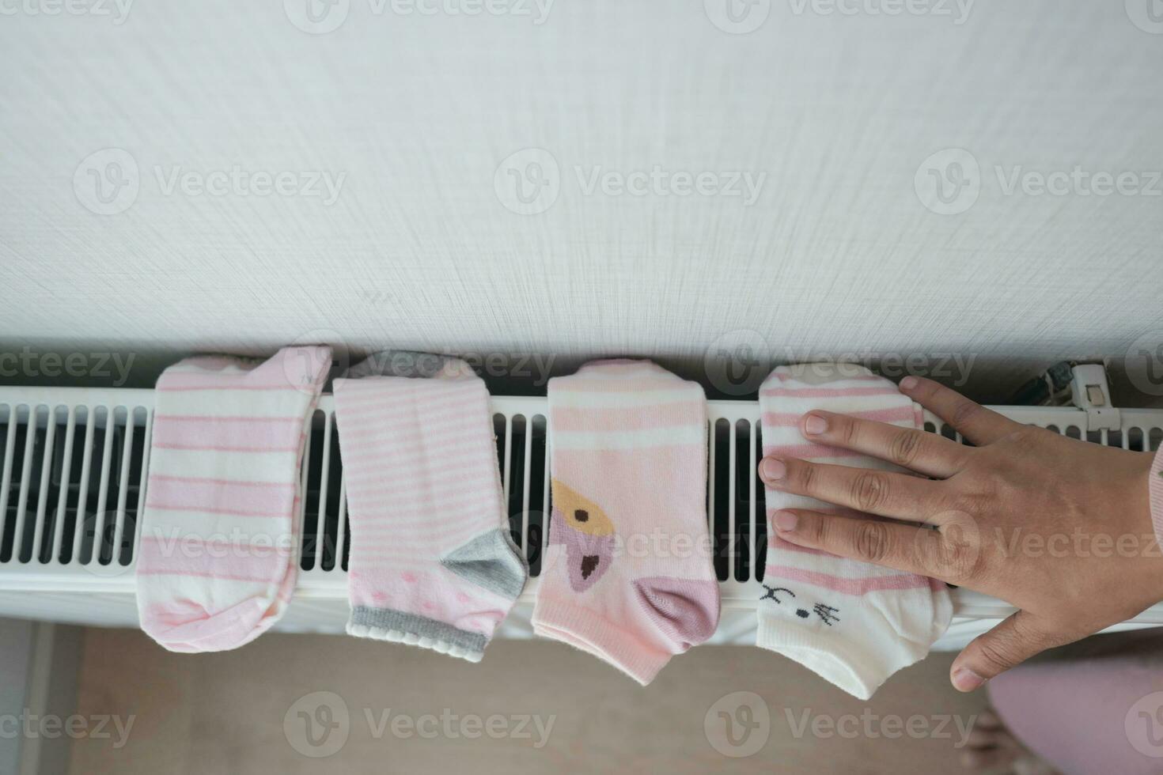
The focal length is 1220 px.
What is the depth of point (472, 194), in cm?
44.6
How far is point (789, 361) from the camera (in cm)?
57.6
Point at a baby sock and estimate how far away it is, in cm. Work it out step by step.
Position in the image: (828, 584)
Endpoints: (814, 364), (861, 698)
Apparent span = sqrt((861 - 814)^2 + (698 - 364)^2) = 337 px
Actual span: about 14.5 cm
Depth = focal length * actual span / apparent span = 1220 * 14.5 / 337 = 52.5 cm
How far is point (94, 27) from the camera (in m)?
0.38
